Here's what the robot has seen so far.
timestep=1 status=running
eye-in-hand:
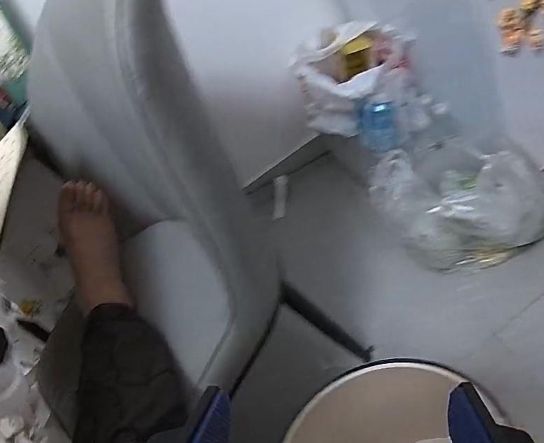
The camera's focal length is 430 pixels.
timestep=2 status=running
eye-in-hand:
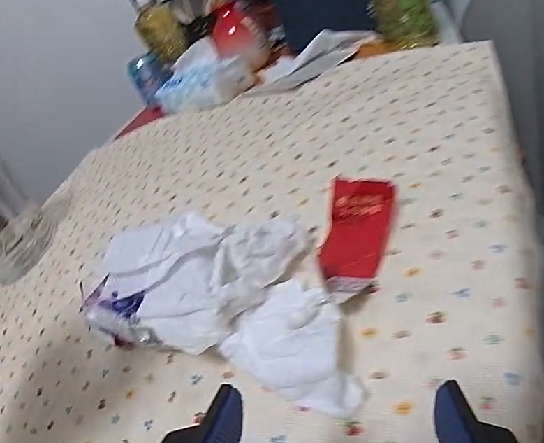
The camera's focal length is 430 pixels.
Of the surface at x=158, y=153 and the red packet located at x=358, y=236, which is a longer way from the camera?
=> That's the surface at x=158, y=153.
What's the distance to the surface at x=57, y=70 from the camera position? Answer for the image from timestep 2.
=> That's 1.264 m.
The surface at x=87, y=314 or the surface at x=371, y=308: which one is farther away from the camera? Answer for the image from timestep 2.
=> The more distant is the surface at x=87, y=314.
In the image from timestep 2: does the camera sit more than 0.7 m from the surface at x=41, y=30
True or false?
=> true
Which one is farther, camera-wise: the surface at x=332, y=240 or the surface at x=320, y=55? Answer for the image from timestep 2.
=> The surface at x=320, y=55, by depth.
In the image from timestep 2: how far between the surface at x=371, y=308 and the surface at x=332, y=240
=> About 0.071 m.
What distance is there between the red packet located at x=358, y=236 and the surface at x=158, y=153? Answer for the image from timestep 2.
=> approx 0.396 m
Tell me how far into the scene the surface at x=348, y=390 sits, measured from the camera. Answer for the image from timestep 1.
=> The surface at x=348, y=390 sits about 0.418 m away.
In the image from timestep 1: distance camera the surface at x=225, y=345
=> Approximately 0.506 m.
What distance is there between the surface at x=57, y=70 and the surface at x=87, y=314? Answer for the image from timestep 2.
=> I'd say 1.286 m.
